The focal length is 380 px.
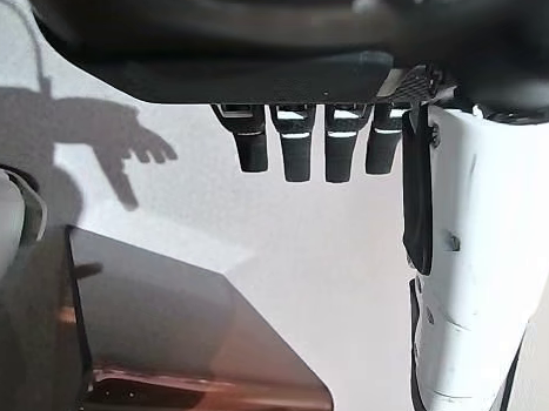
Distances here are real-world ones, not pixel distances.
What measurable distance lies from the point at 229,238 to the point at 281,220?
0.125 metres

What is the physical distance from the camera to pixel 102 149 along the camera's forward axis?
62.2 cm

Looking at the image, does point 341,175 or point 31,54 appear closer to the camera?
point 341,175

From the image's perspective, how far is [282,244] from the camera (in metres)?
0.836

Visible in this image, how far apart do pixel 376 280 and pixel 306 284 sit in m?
0.253

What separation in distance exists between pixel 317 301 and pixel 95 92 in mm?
625

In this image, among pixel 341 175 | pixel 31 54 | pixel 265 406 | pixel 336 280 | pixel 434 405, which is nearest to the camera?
pixel 434 405

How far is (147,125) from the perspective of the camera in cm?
65.4

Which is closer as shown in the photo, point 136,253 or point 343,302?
point 136,253

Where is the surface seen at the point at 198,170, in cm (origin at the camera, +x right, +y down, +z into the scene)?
(-13.5, -6.3, 71.0)

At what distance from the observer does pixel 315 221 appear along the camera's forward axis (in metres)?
0.882

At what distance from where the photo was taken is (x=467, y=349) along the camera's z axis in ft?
0.301

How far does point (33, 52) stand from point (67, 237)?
258mm

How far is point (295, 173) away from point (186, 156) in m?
0.515

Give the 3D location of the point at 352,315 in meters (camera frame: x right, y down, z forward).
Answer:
(0.205, 0.290, 0.989)

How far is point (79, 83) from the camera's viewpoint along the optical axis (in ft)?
1.954

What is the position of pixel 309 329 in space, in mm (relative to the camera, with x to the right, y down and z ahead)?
(86, 297, 909)

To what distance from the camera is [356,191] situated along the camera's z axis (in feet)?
3.100

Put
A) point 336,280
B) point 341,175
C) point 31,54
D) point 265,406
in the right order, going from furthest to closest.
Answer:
point 336,280 → point 31,54 → point 265,406 → point 341,175

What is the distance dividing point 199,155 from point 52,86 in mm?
232

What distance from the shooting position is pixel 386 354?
1.087 metres

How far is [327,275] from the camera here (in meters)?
0.922
